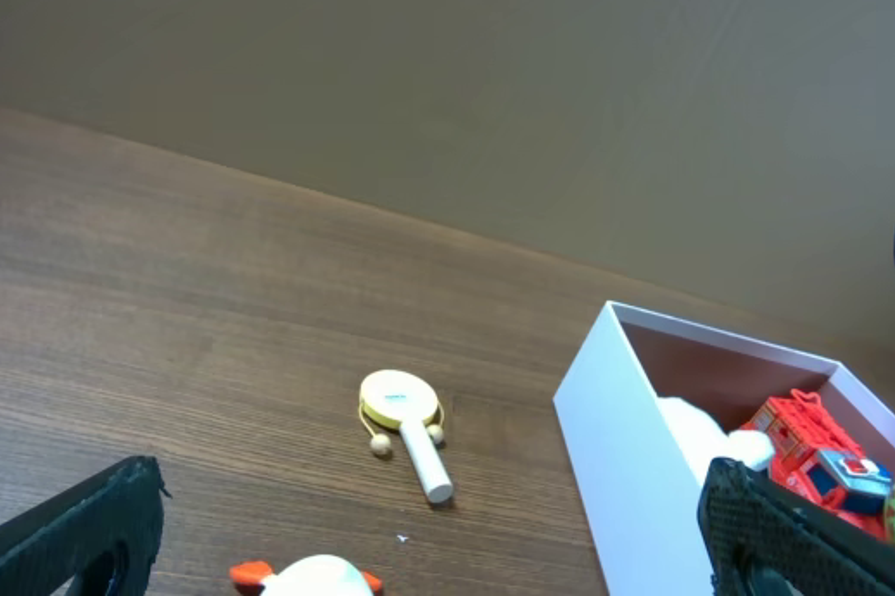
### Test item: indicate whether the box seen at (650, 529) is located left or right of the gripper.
right

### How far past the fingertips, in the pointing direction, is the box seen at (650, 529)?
0.117 metres

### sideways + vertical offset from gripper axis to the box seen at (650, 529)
0.103 metres to the right, then 0.149 metres down

